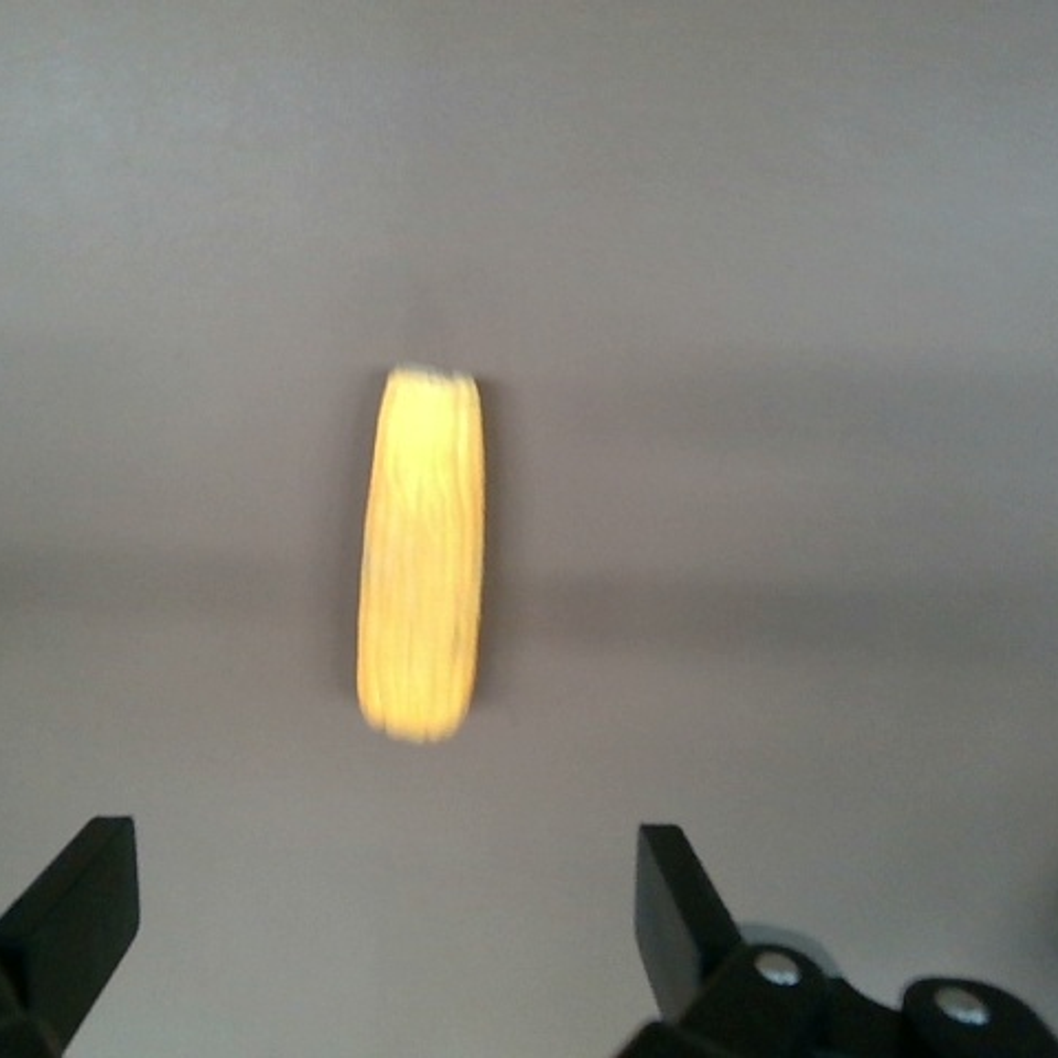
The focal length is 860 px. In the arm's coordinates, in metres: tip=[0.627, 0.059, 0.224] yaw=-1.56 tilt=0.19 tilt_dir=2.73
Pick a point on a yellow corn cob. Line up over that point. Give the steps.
Yellow corn cob: pixel (424, 541)
Going straight down, the gripper lands at: (454, 554)
Offset right in the picture ≈ -0.012 m
Offset up in the picture ≈ 0.006 m
Picture right, in the arm's axes = (cos(yaw), sin(yaw)) = (cos(-1.56), sin(-1.56)) = (0.011, -1.000)
Picture up, in the arm's axes = (-sin(yaw), cos(yaw)) = (1.000, 0.011)
Move = offset right * picture right + offset up * picture up = -0.012 * (0.011, -1.000) + 0.006 * (1.000, 0.011) = (0.006, 0.012) m
Goal = tip + move = (0.627, 0.059) + (0.006, 0.012) = (0.633, 0.071) m
Distance to move = sqrt(0.006^2 + 0.012^2) = 0.013 m
Lined up to begin with (within 0.02 m)? 0.013 < 0.02, so yes
